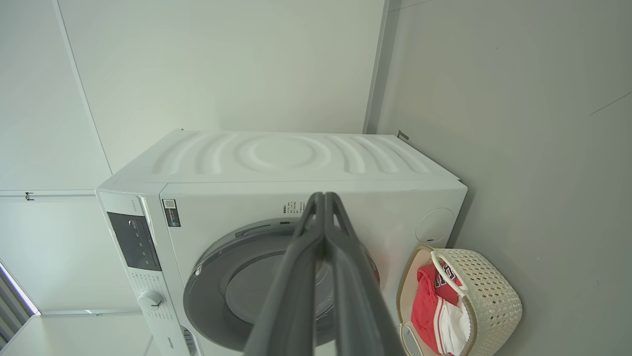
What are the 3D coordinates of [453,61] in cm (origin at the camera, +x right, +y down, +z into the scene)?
(38.9, -38.5, 66.4)

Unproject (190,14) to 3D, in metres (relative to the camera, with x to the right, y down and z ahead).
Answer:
(-0.442, -0.649, 0.826)

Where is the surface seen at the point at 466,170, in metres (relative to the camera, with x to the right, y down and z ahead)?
(0.388, -0.069, 0.611)

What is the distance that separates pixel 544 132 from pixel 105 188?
0.866 m

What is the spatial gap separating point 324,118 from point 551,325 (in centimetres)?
95.6

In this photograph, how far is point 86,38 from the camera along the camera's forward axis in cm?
80.9

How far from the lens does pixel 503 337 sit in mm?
451

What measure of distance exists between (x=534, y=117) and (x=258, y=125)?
0.916 m

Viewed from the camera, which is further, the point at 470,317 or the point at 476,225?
the point at 476,225

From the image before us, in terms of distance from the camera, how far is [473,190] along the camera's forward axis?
0.587 meters

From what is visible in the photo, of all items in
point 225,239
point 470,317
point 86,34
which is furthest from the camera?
point 86,34

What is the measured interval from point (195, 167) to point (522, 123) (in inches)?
28.11

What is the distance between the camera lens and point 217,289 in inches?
23.71

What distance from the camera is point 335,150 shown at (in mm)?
779

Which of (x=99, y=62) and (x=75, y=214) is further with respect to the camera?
(x=75, y=214)

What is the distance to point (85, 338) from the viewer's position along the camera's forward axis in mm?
1360

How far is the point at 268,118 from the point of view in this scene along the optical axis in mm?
1038

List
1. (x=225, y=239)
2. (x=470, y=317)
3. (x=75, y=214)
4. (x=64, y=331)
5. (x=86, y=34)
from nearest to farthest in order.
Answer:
1. (x=470, y=317)
2. (x=225, y=239)
3. (x=86, y=34)
4. (x=75, y=214)
5. (x=64, y=331)

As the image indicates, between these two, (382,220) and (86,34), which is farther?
(86,34)

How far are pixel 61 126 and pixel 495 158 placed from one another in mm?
1479

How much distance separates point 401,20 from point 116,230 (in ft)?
3.954

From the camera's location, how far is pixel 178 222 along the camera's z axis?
51.9cm

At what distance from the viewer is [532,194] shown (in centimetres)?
44.5
